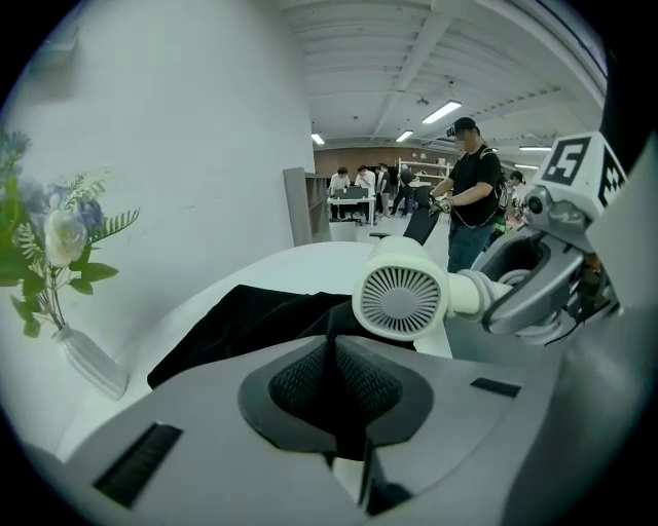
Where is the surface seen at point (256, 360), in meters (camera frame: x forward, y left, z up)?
(0.070, 0.039, -0.052)

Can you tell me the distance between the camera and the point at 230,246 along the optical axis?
1.627 ft

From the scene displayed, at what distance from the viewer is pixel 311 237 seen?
1.094 m

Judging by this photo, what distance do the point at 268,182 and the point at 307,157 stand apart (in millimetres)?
918

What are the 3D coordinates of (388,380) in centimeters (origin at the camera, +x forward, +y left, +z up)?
(6.0, -2.7, -5.6)

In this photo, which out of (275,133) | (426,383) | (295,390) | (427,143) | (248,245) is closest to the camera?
(426,383)

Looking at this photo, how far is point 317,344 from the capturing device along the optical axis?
0.307 feet

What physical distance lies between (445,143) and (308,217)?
615.1cm

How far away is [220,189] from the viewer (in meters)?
0.424

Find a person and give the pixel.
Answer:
[473,195]

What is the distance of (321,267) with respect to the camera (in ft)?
1.214

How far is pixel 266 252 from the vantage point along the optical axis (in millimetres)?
742

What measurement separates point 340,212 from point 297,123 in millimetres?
2866

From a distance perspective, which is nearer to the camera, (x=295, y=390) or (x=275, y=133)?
(x=295, y=390)

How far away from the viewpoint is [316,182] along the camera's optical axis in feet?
3.984

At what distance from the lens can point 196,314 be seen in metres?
0.240

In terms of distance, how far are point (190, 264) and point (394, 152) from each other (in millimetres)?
5757

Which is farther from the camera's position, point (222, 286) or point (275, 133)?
point (275, 133)
